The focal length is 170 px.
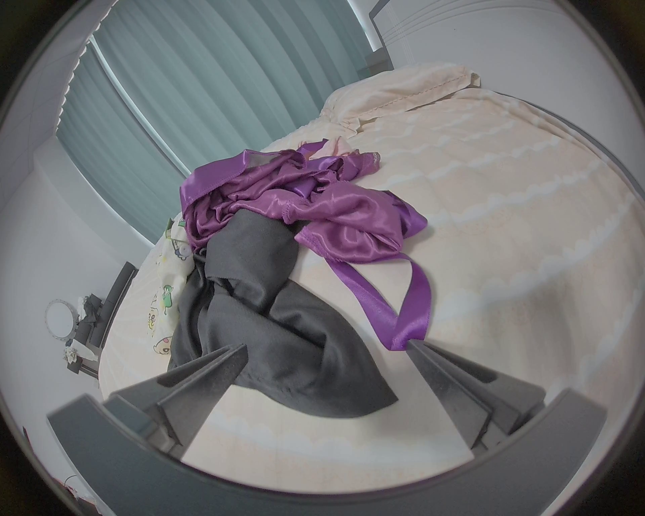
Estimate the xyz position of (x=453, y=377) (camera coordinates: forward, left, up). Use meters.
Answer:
(0.048, -0.050, -0.045)

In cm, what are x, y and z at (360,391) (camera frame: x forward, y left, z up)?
(8.0, -2.1, -7.3)

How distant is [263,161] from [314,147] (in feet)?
0.447

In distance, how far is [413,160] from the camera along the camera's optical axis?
0.201 m

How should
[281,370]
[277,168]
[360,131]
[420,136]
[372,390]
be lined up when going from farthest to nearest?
[360,131], [420,136], [277,168], [281,370], [372,390]

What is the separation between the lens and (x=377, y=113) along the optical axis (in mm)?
342

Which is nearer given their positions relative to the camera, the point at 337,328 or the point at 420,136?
the point at 337,328

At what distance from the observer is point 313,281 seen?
159 mm

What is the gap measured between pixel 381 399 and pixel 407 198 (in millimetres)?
176

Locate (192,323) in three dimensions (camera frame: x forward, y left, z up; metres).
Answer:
(0.154, 0.138, -0.070)

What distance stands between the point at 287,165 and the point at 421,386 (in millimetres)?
250

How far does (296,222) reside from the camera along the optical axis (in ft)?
0.554

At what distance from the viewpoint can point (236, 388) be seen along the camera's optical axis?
4.87 inches

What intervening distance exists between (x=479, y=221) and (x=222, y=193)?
27.0 cm

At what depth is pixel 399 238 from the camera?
116mm

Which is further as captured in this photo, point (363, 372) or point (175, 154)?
point (175, 154)

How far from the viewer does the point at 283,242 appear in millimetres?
168

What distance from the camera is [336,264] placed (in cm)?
14.7

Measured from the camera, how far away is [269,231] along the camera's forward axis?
0.542 feet

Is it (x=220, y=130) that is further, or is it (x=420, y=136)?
(x=220, y=130)

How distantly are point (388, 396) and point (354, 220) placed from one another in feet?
0.386

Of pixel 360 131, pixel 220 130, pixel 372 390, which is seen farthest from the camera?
pixel 220 130

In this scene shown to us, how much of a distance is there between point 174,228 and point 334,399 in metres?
0.271
